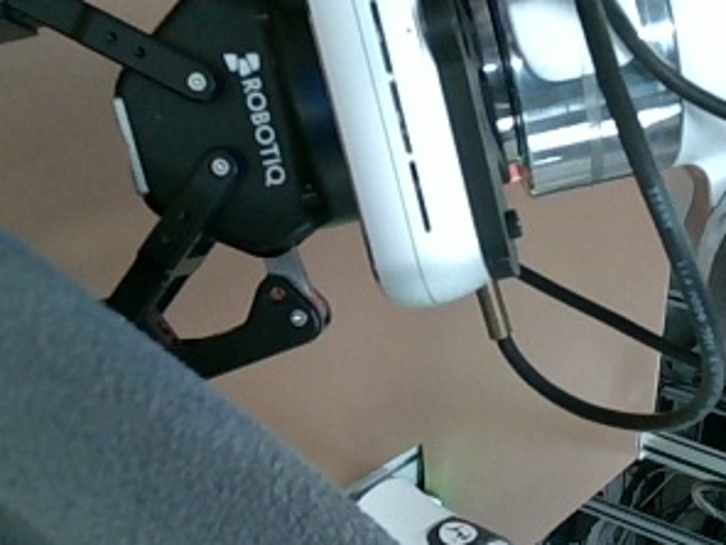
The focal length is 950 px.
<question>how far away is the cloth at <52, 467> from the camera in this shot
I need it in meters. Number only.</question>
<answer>0.183</answer>
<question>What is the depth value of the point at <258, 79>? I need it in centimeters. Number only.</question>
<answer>30.1</answer>
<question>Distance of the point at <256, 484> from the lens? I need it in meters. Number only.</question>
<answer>0.169</answer>
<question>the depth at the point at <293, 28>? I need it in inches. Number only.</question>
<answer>11.8</answer>
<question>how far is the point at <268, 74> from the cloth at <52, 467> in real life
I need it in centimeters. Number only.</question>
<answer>15.3</answer>
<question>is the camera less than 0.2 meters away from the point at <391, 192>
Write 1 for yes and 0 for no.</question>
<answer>0</answer>
